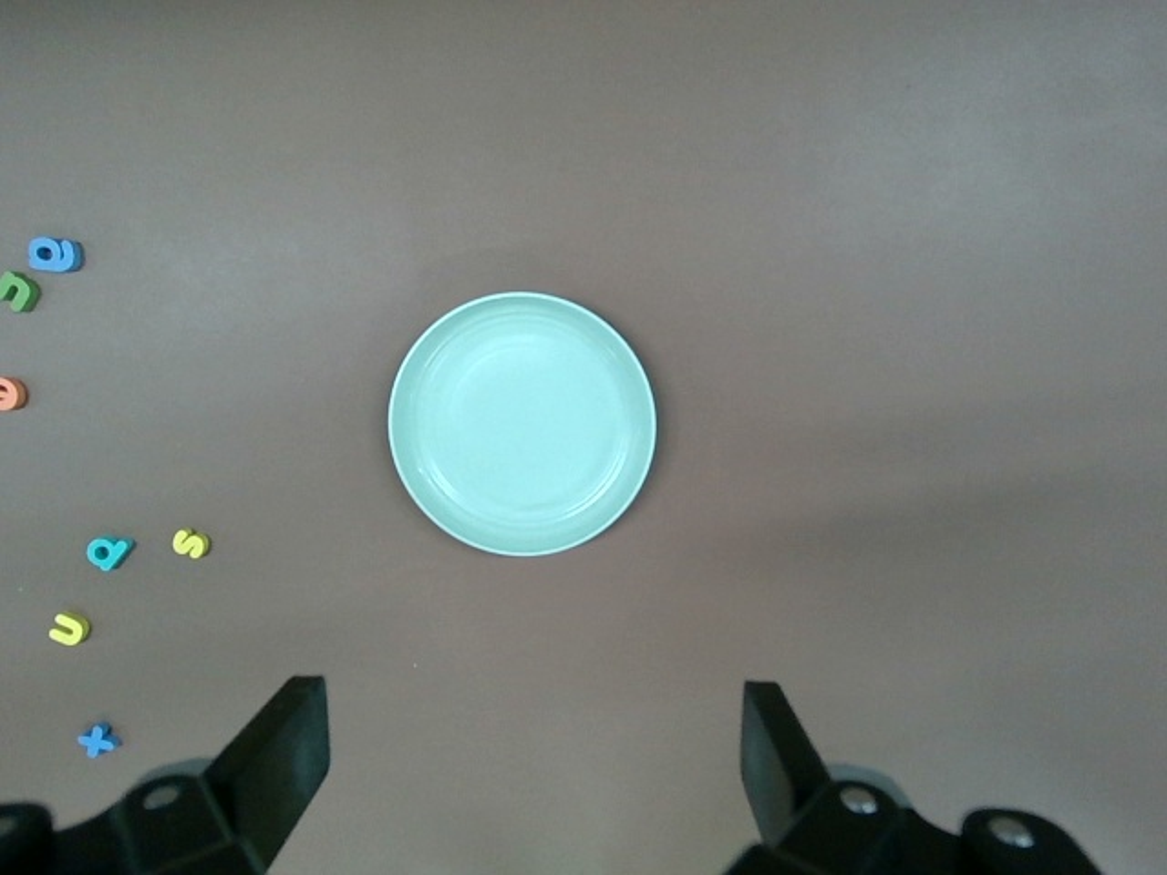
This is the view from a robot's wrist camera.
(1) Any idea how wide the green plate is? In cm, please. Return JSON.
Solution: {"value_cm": 20.1}
